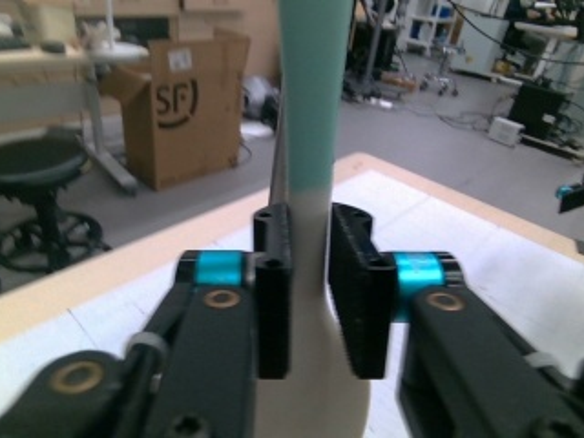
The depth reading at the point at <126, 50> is 1.4 meters.
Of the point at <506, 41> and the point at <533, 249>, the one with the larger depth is the point at <506, 41>.
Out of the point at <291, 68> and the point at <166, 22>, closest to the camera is the point at <291, 68>.
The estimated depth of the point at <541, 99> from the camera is 2.8 meters.
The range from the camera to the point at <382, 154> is 2.6 meters.
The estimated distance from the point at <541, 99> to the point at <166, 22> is 2.6 meters.
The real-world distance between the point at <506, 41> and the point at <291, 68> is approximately 5.6 meters.
